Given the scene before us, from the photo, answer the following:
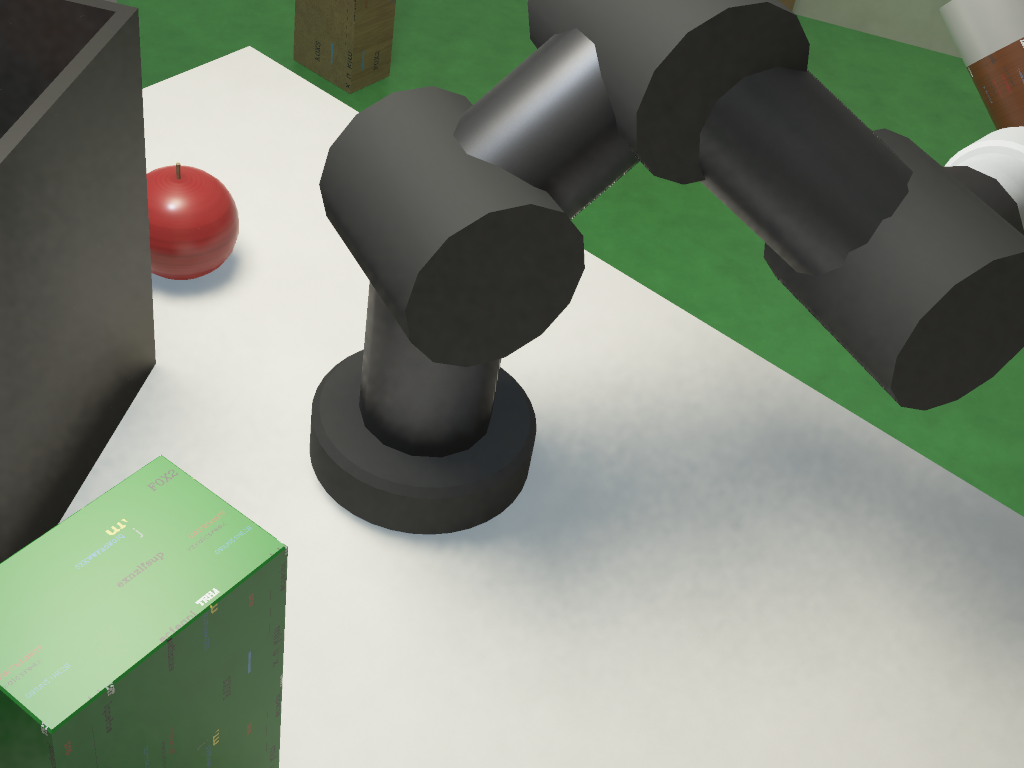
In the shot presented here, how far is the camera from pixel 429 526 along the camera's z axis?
0.71m

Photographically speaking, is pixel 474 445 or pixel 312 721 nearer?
pixel 312 721

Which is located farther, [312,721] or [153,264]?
[153,264]

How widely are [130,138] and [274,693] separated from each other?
28.6 centimetres

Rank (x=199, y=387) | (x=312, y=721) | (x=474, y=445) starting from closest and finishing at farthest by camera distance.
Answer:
(x=312, y=721), (x=474, y=445), (x=199, y=387)

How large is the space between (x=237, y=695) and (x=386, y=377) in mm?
217

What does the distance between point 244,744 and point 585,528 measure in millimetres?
256

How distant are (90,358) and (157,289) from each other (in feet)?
0.51

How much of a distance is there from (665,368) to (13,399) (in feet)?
1.28

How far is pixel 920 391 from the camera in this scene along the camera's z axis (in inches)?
25.04

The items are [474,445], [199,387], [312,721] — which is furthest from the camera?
[199,387]

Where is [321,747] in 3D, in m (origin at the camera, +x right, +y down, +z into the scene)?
(-0.085, 0.162, 0.620)

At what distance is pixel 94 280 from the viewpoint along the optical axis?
2.176 feet

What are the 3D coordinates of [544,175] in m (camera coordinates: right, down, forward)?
(0.014, -0.093, 0.619)

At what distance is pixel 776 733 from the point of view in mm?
659

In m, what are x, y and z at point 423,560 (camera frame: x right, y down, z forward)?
(-0.045, 0.089, 0.707)

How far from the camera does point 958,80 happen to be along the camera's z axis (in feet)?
9.50

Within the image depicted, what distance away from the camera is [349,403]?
28.84 inches

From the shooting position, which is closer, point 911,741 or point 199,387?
point 911,741

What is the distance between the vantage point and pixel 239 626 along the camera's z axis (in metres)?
0.48

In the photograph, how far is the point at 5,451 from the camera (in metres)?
0.61

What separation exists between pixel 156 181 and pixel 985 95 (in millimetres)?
506

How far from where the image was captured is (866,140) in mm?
625
